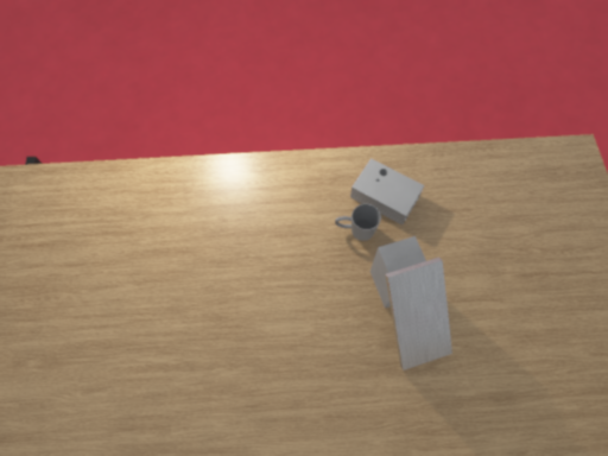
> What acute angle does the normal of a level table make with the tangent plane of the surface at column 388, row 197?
89°.
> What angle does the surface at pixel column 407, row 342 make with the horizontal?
49°.
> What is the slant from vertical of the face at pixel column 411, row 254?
90°.
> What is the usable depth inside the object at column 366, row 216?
77 mm.
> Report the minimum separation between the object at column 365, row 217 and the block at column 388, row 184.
32 mm.
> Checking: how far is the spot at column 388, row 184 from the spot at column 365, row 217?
104 mm.
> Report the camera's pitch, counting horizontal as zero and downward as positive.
65°.
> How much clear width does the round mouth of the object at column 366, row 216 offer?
68 mm.
